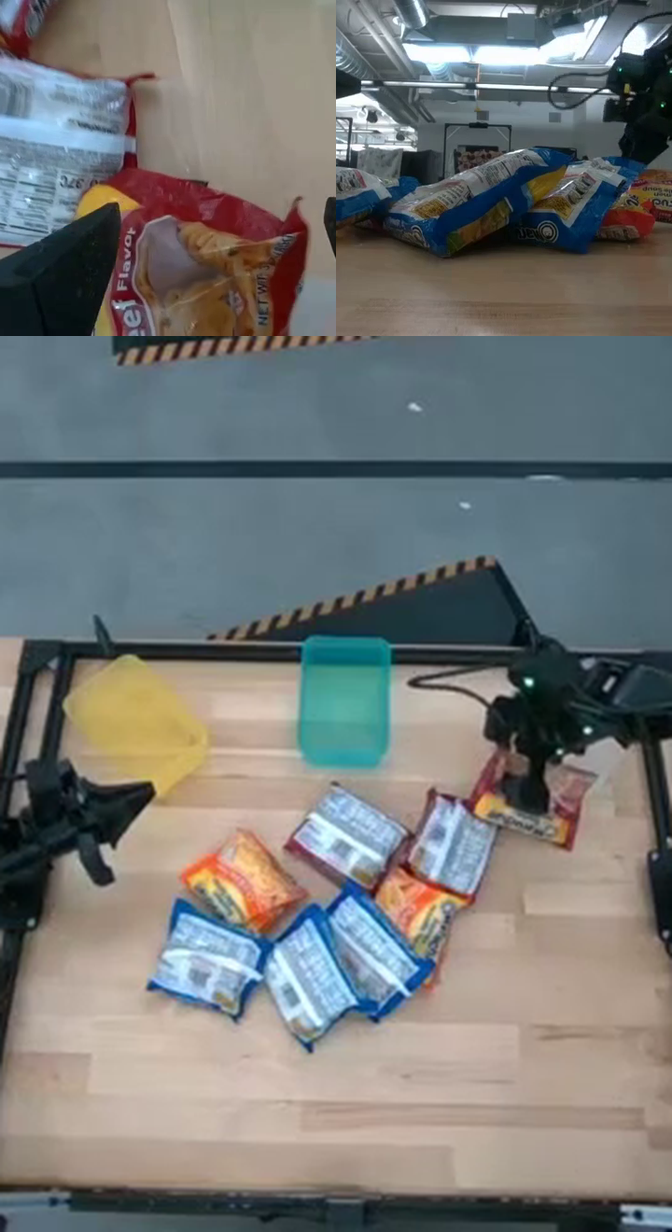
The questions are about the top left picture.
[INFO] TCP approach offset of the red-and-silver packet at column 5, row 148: 5.2 cm
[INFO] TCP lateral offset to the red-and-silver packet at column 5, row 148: 10.5 cm to the left
